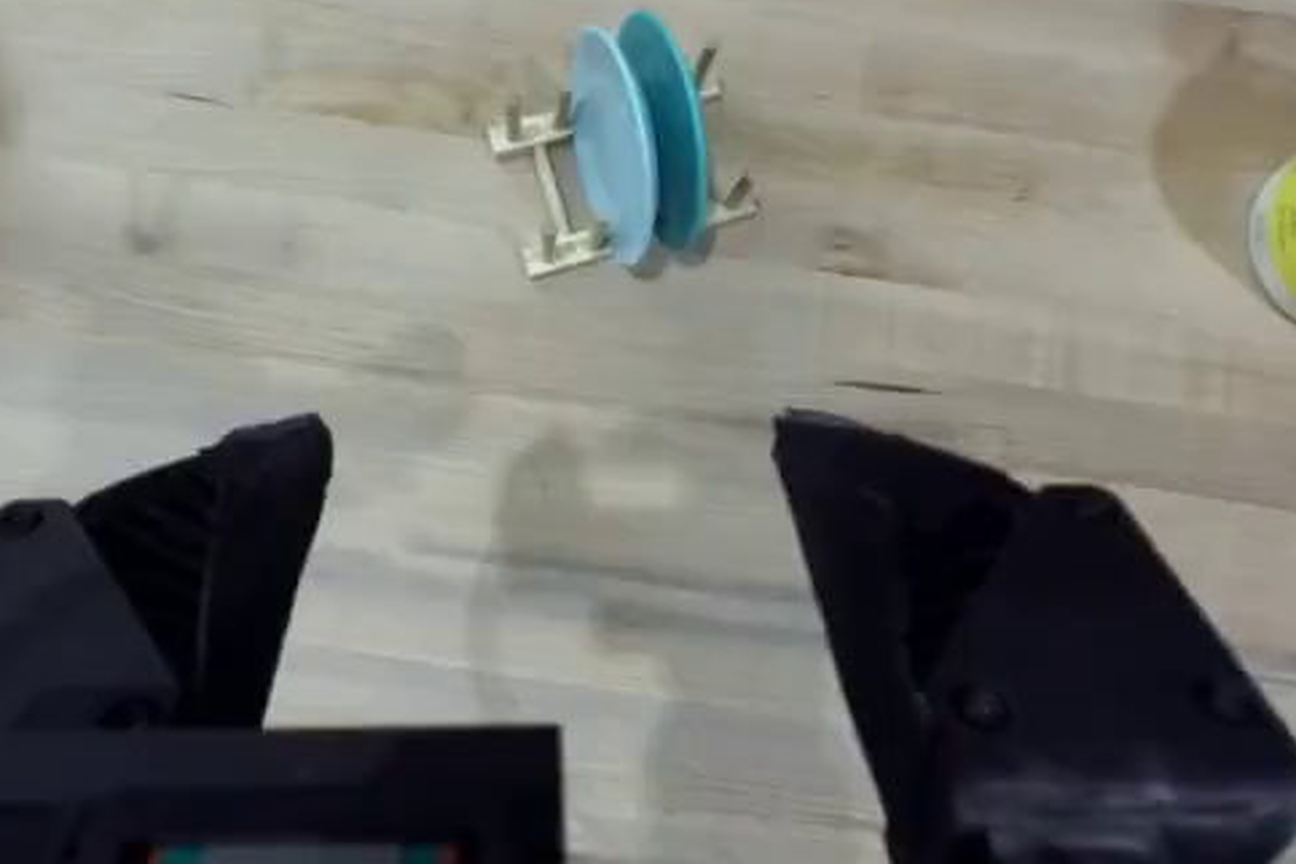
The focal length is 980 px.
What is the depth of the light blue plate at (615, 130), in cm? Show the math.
Real span ~ 11.0 cm
Edges: (605, 31), (624, 264)
Span in the image = sqrt((624 - 605)**2 + (264 - 31)**2) = 234 px
Distance from the camera = focal length * real span / span in the image = 980 * 11.0 / 234 = 46.1 cm
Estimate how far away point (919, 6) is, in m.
0.546
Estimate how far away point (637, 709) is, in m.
0.511
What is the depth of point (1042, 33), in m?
0.545
